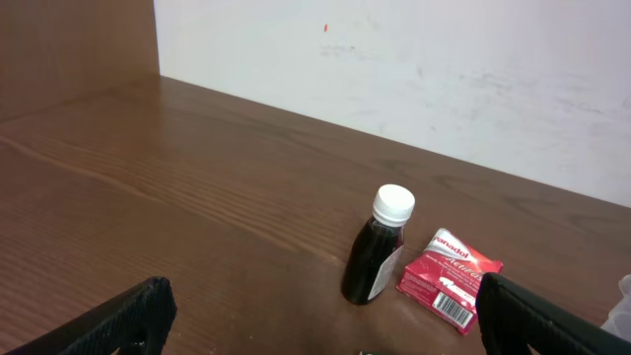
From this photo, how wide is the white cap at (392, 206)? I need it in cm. approximately 2.9 cm
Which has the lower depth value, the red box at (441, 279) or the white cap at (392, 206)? the white cap
